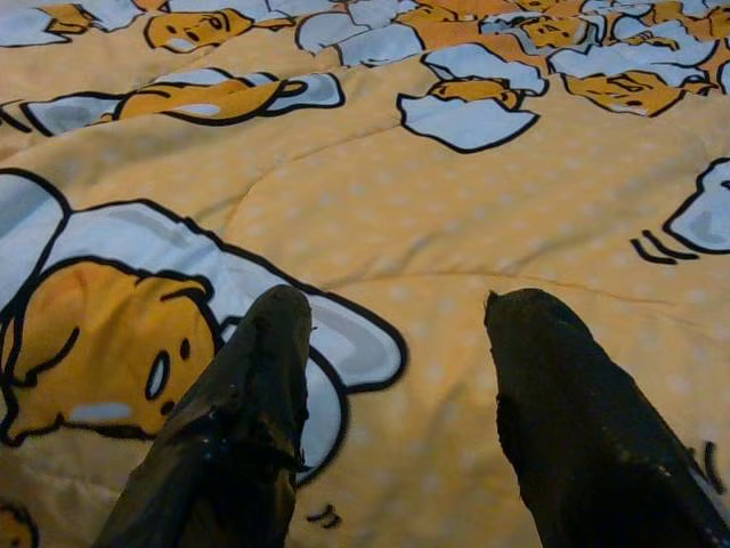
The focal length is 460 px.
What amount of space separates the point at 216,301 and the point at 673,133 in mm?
358

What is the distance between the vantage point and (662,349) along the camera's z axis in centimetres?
20.6

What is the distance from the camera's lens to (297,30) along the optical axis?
493 millimetres

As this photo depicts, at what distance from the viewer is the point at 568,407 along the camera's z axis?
0.223ft

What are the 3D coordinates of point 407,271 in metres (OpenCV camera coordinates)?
(0.022, 0.001, 0.233)

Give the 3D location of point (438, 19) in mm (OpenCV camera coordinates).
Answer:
(93, -309, 564)

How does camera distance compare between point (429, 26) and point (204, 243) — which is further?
point (429, 26)

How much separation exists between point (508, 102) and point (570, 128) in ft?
0.190

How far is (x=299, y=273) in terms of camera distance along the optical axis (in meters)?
0.234

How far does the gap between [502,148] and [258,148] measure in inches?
6.68

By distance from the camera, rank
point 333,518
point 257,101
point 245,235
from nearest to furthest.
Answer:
1. point 333,518
2. point 245,235
3. point 257,101

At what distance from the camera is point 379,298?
0.221 metres

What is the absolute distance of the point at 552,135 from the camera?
0.339 meters

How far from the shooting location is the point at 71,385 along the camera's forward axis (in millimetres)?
202

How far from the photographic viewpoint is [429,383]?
0.194 m

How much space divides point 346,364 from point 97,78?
1.110 ft

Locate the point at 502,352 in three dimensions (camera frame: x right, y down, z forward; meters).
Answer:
(0.029, 0.018, 0.097)

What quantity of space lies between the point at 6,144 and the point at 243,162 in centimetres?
14.5

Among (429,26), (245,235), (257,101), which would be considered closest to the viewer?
(245,235)

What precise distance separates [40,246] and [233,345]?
0.724ft

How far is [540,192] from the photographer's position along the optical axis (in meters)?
0.283

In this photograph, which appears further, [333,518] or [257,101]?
[257,101]

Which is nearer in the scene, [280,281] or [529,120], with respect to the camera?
[280,281]
